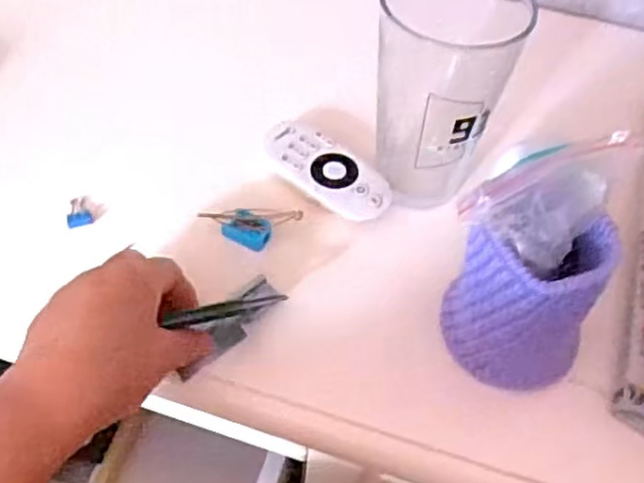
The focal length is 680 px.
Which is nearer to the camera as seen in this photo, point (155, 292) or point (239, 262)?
point (155, 292)

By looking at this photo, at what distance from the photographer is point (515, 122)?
0.546 m

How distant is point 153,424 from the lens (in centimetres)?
64.5

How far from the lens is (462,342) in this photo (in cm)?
39.2

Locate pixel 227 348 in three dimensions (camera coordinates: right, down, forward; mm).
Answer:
(-57, 64, 406)

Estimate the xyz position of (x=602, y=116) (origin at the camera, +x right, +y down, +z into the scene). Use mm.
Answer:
(220, -99, 535)

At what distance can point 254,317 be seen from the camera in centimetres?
41.5

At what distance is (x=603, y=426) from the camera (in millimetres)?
392

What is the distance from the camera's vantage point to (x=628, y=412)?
388 mm

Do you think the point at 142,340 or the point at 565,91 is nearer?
the point at 142,340

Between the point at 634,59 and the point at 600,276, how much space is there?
338mm

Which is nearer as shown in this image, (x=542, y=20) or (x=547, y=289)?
(x=547, y=289)

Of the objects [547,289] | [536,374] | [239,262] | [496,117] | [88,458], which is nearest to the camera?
[547,289]

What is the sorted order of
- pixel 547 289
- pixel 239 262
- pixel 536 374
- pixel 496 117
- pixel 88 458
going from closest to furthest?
pixel 547 289
pixel 536 374
pixel 239 262
pixel 496 117
pixel 88 458

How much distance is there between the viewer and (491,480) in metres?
0.389

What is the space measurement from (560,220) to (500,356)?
88 millimetres

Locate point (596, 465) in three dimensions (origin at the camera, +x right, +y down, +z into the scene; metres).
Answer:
(0.157, 0.128, 0.389)

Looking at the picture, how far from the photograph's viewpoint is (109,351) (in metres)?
0.314

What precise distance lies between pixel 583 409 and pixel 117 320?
0.266 meters

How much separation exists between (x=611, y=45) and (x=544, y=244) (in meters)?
0.365

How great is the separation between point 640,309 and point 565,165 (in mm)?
146

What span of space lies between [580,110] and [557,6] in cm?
15.6

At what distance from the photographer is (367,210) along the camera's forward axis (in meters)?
0.458
